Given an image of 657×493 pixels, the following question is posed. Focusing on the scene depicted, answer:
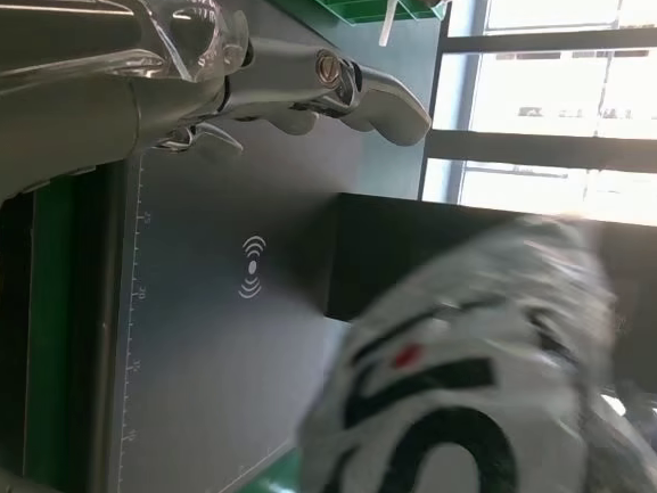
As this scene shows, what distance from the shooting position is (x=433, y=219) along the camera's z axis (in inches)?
19.51

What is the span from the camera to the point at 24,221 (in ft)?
0.85

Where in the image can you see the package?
(484, 408)

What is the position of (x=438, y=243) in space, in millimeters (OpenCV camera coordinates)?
(108, -3, 493)

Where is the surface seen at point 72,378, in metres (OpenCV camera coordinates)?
(-0.157, 0.081, 0.289)

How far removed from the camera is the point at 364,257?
0.53 meters

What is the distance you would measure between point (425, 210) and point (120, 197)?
1.023 ft

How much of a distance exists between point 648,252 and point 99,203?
434 millimetres

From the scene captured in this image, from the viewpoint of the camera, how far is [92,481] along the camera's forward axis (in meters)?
0.29

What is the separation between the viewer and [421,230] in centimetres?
50.0

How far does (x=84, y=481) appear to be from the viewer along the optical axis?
293 mm

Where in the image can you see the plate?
(211, 337)

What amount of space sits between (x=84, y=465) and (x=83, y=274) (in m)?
0.12

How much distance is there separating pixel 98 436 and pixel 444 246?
1.131 ft

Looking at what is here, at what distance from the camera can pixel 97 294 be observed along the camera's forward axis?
0.28m

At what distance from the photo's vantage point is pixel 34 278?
26.5 centimetres
